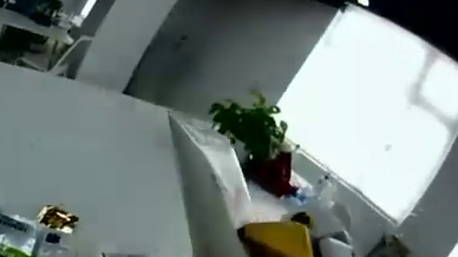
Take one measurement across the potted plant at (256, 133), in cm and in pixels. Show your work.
True size ~ 49.0 cm
Opposite edges: (236, 101), (294, 190)
Apparent size = sqrt((294 - 236)**2 + (190 - 101)**2) = 106 px
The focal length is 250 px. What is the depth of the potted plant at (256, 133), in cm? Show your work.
Distance from the camera = focal length * true size / apparent size = 250 * 49.0 / 106 = 115.6 cm
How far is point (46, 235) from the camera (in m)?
0.277
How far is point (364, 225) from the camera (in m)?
2.170
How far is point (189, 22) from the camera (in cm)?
314.2
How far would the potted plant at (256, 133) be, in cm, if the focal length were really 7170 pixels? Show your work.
Distance from the camera = focal length * true size / apparent size = 7170 * 49.0 / 106 = 3314.4 cm
